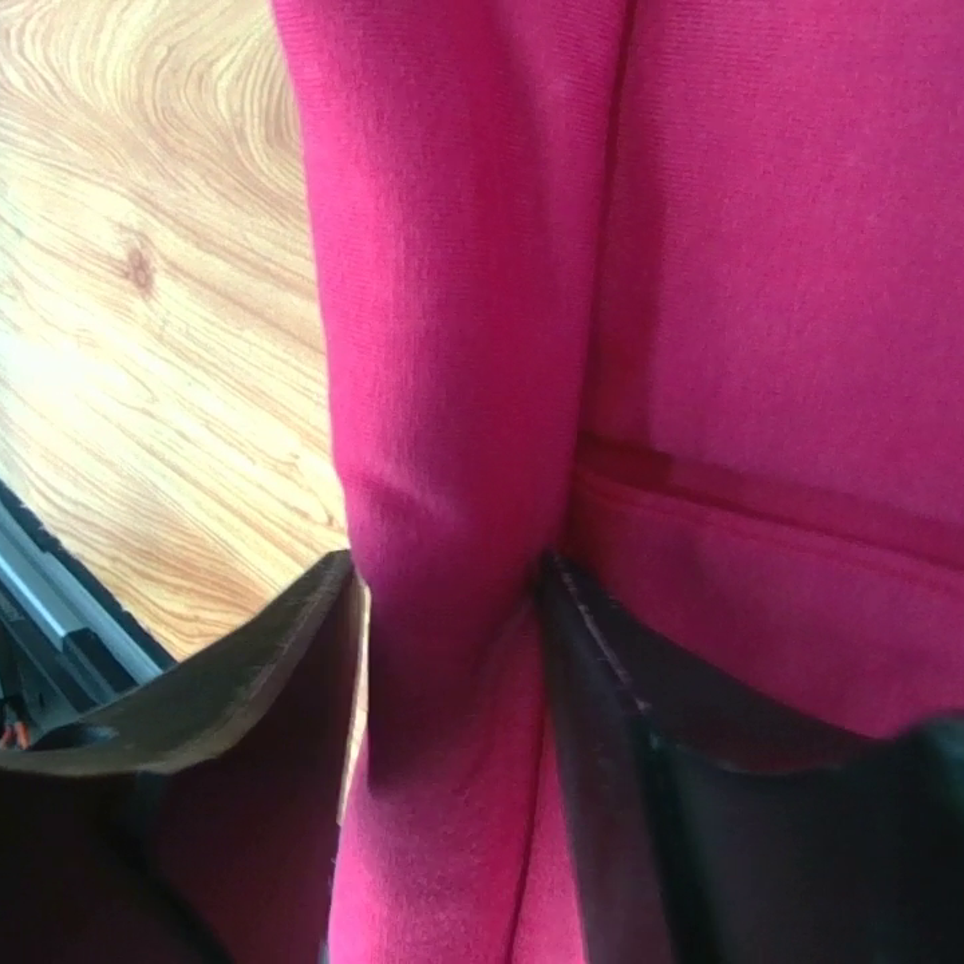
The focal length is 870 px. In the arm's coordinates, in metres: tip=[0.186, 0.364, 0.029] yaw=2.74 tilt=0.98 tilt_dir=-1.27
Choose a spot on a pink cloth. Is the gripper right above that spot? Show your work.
Pink cloth: at (824, 283)
Spot straight below the gripper: (454, 578)
Gap right in the picture ≈ 0.055 m
Gap up in the picture ≈ 0.049 m
Picture right, in the arm's axes = (cos(yaw), sin(yaw)) = (cos(2.74), sin(2.74)) = (-0.920, 0.391)
Picture up, in the arm's axes = (-sin(yaw), cos(yaw)) = (-0.391, -0.920)
Move = gap right × picture right + gap up × picture up = 0.055 × (-0.920, 0.391) + 0.049 × (-0.391, -0.920) = (-0.070, -0.024) m
Target = tip + move = (0.186, 0.364) + (-0.070, -0.024) = (0.116, 0.340) m
Length of the move = √((-0.070)² + (-0.024)²) = 0.074 m
Lined up (within 0.02 m)? 0.074 ≥ 0.02, so no
